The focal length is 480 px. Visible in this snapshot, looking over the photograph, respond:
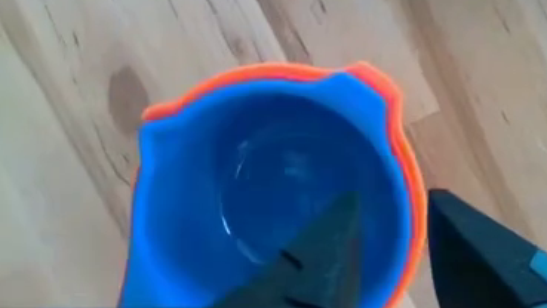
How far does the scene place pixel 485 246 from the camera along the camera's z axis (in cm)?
7.3

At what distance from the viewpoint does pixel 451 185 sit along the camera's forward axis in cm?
17.9

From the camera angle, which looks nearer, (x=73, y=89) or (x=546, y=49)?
(x=546, y=49)

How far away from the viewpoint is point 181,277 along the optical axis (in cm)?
14.4

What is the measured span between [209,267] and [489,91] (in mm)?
118

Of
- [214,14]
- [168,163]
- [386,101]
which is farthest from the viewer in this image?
[214,14]

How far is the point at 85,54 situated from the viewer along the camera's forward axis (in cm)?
20.8

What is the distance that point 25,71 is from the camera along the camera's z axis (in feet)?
0.705

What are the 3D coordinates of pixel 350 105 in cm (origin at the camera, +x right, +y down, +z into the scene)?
(2.0, -1.3, 12.3)

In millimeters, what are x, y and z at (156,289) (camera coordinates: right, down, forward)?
(-31, 36, 138)

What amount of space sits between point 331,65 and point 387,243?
0.263 ft

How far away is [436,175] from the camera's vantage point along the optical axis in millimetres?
180

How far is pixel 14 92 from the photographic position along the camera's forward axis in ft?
0.712

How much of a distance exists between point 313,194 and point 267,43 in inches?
2.50

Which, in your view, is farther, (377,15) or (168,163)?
(377,15)

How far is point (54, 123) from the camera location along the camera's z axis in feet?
0.702

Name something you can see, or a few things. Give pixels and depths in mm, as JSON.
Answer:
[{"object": "dark blue cup", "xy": [266, 203], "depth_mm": 175}]

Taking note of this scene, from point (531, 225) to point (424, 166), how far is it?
4.7cm
